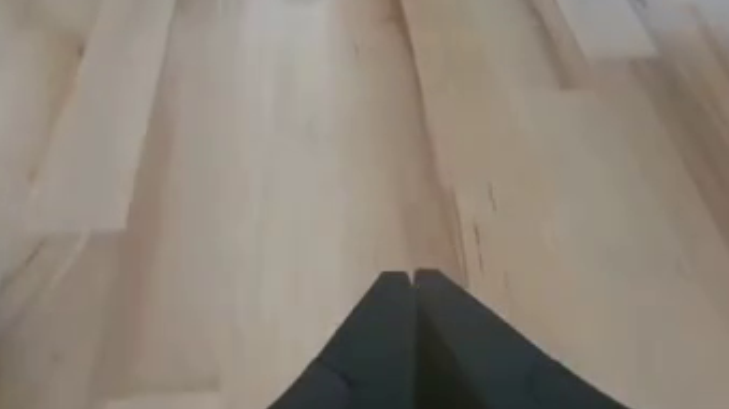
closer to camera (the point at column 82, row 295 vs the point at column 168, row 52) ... point at column 82, row 295
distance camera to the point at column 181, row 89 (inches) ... 14.1
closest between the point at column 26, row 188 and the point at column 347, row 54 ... point at column 26, row 188
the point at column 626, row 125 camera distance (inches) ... 13.4
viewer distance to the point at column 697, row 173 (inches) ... 12.5
